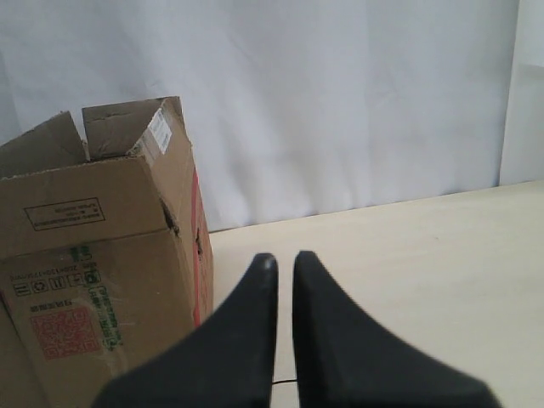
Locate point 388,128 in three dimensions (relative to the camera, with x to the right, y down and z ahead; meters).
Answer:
(0.184, -0.093, 0.663)

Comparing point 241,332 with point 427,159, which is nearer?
point 241,332

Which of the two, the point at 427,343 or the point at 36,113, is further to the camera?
the point at 36,113

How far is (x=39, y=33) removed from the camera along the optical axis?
59.3 cm

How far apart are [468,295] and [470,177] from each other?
29.9 cm

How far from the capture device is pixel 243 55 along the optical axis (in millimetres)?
615

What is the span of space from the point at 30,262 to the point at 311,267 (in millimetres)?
281

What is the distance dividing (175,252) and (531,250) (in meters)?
0.440

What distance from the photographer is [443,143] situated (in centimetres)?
67.6

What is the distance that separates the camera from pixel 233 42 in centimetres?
60.8

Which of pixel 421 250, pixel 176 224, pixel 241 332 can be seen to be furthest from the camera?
pixel 421 250

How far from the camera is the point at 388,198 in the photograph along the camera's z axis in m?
0.707

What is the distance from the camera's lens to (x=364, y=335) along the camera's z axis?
2.89 inches

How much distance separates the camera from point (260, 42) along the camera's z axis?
1.999 feet

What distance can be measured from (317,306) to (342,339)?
0.55 inches

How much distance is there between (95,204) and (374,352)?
271 mm

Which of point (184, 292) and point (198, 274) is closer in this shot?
point (184, 292)

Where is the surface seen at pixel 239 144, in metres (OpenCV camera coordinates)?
(-0.051, -0.068, 0.666)

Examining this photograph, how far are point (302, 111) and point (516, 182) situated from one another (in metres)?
0.381

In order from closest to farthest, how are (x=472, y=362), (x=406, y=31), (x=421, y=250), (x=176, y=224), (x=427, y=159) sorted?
(x=176, y=224) → (x=472, y=362) → (x=421, y=250) → (x=406, y=31) → (x=427, y=159)

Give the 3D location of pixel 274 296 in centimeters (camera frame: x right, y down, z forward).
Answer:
(0.1, 2.3, 8.8)

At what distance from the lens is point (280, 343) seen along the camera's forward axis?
0.436 metres

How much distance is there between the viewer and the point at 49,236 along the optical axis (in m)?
0.304
